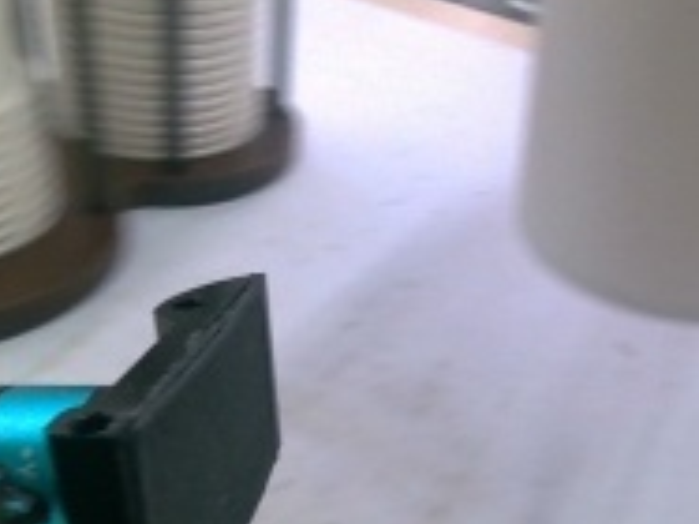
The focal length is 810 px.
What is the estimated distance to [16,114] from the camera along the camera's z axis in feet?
0.813

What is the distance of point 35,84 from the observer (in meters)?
0.261

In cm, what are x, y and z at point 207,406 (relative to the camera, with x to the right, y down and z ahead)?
(-1.5, 1.5, 8.8)

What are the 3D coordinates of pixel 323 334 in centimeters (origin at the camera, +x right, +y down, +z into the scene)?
(-0.7, 2.3, 26.1)

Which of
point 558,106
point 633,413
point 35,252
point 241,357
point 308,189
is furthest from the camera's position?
point 308,189

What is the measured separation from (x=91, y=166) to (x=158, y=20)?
53 mm

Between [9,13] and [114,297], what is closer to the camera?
[9,13]

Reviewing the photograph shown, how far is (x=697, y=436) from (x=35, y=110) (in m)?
0.220

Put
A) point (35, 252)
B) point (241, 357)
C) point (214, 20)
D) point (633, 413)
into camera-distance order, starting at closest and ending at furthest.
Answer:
point (241, 357), point (633, 413), point (35, 252), point (214, 20)

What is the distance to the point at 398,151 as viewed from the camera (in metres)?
0.374

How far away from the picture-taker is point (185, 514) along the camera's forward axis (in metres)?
0.082

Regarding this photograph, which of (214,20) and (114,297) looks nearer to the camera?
(114,297)

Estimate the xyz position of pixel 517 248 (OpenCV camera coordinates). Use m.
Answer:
(0.067, -0.005, 0.316)

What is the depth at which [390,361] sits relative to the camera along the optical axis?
0.253m

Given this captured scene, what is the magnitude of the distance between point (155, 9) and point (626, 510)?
0.706 feet

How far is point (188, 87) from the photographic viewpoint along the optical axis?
0.301 meters

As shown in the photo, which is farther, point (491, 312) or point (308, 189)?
point (308, 189)

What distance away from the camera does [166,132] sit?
0.307 meters

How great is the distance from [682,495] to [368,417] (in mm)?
92

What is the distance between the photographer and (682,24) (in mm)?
100

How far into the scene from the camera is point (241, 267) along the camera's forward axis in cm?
28.7

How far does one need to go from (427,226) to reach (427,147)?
0.069 m

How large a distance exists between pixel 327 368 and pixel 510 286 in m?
0.083
